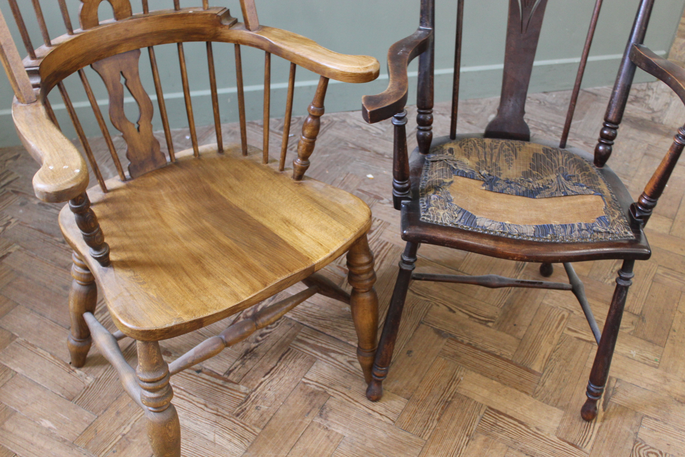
Input: Can you estimate how far the tapestry fabric seat covering at column 518, row 193 is from the chair foot at column 364, row 303? I need it in feet.
Output: 1.2 ft
Input: How far away from the viewer does the chair foot at column 364, row 303 sit? I need it in feet.
Output: 5.7 ft
Input: Depth comparison between the dark chair arm rest at column 397, row 78 and the wooden floor block at column 510, row 401: which is farther?
Output: The wooden floor block
Input: How much depth separates the tapestry fabric seat covering at column 518, row 193 from the spot at pixel column 50, row 227? I need it in feet.
Output: 1.9 ft
Input: Can you tell if the spot at pixel column 111, row 60 is closer to the camera than the spot at pixel column 11, row 290? Return a boolean.
Output: True
